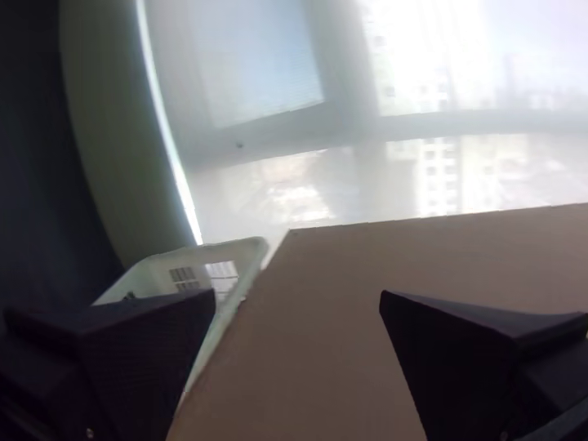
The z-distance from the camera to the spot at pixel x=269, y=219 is 797 millimetres.
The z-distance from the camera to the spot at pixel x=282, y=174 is 731 millimetres.
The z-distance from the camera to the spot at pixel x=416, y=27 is 491 millimetres.
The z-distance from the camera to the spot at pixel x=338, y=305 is 366 millimetres.
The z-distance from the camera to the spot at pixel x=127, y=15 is 638 millimetres.
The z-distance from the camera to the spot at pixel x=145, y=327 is 61 millimetres.
